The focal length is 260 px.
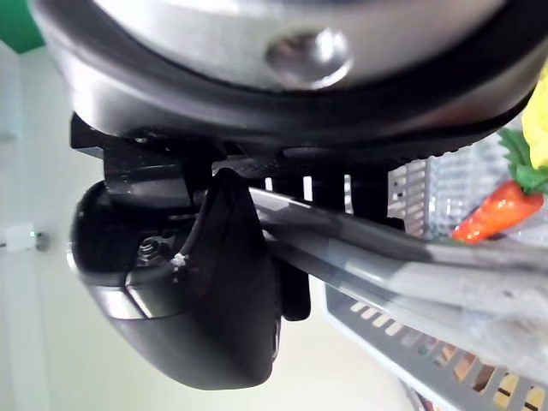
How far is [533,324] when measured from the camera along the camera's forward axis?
59 mm

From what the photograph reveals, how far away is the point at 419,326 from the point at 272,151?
0.06m

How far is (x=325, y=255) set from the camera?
8.4 centimetres

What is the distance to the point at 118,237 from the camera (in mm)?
62

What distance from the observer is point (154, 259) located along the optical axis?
0.181 feet

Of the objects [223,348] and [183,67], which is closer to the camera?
[183,67]

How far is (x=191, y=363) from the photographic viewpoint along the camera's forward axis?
0.219 ft

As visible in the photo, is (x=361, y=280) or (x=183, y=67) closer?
(x=183, y=67)

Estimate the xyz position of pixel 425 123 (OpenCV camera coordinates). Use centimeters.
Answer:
(3.2, -1.8, 5.6)

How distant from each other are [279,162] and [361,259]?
3.8 cm

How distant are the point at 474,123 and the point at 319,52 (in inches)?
1.59

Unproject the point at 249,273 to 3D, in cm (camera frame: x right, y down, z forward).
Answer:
(-0.9, 1.9, 7.4)

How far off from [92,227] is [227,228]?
0.104 ft

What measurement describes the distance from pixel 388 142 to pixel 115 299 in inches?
2.73

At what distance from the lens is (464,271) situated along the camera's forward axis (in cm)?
6.1

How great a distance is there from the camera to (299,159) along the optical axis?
7.3 cm

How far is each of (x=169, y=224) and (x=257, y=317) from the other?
0.04 m

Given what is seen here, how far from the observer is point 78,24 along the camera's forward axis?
0.04m

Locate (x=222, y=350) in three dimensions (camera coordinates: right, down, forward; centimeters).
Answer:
(-1.5, 3.8, 6.8)

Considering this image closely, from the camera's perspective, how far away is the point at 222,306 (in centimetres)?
6.4
